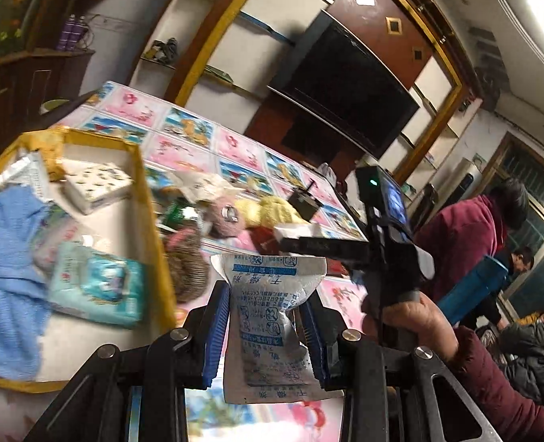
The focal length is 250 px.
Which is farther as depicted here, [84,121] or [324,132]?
[324,132]

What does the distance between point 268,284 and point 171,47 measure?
5.309 feet

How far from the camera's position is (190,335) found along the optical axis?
2.99 inches

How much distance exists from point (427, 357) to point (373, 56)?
77.28 inches

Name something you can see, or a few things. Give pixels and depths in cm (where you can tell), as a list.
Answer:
- yellow-rimmed bin (154, 225): 19.5 cm
- teal tissue pack (102, 289): 14.3 cm
- blue knit cloth (6, 273)
- white box (98, 185): 21.6 cm

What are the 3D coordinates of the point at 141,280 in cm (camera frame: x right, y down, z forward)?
(-10.1, 4.6, 16.9)

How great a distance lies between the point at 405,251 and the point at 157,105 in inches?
23.51

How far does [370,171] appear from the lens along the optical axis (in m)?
0.225

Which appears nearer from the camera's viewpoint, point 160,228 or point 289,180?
point 160,228

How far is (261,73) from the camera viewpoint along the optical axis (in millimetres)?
1485

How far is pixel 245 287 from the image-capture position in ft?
0.369

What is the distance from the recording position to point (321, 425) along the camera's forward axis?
0.542ft

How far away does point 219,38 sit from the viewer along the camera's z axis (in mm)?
1194

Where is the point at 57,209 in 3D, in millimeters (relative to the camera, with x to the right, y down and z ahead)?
(-206, -14, 172)

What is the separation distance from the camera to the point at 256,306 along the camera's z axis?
4.23 inches

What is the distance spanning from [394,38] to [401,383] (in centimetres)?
226.9

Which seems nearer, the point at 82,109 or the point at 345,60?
the point at 82,109

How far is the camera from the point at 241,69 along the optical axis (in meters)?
1.435
